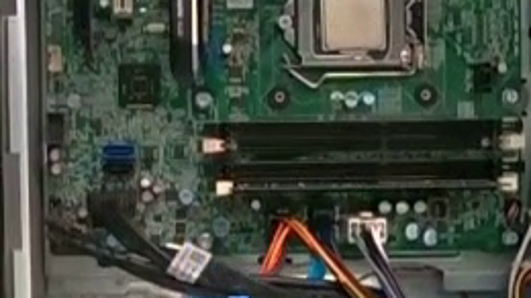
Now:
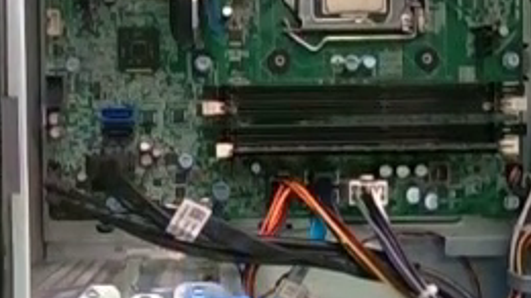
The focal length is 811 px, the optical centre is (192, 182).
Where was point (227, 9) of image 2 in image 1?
[227, 46]
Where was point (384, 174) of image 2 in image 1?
[384, 210]
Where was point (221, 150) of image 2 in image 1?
[221, 187]
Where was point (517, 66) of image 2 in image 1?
[516, 102]
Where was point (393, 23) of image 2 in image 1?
[392, 60]
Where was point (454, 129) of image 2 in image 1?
[453, 166]
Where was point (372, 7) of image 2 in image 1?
[371, 44]
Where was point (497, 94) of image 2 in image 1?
[496, 131]
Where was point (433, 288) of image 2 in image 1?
out of view
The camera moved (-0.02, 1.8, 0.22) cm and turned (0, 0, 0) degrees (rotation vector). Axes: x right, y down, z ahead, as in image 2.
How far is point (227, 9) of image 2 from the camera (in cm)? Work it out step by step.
Same point in image 1: (227, 46)
Lens distortion: small
With the camera's turn undone = (227, 46) rotated by (0, 0, 0) degrees = (227, 46)
Parallax in y = 46 - 9 = 37 px
Pixels from centre = 46 - 182 = -136 px
Depth = (focal length × move down - pixels from centre × move ahead) / parallax = (811 × 1.8 - (-136) × 0.22) / 37 = (1459.8 - (-29.92)) / 37 = 1489.72 / 37 = 40.3 cm
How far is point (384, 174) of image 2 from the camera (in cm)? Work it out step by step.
Same point in image 1: (384, 210)
Lens distortion: small
With the camera's turn undone = (384, 210) rotated by (0, 0, 0) degrees = (384, 210)
Parallax in y = 210 - 174 = 36 px
Pixels from centre = 210 - 182 = 28 px
Depth = (focal length × move down - pixels from centre × move ahead) / parallax = (811 × 1.8 - 28 × 0.22) / 36 = (1459.8 - 6.16) / 36 = 1453.64 / 36 = 40.4 cm
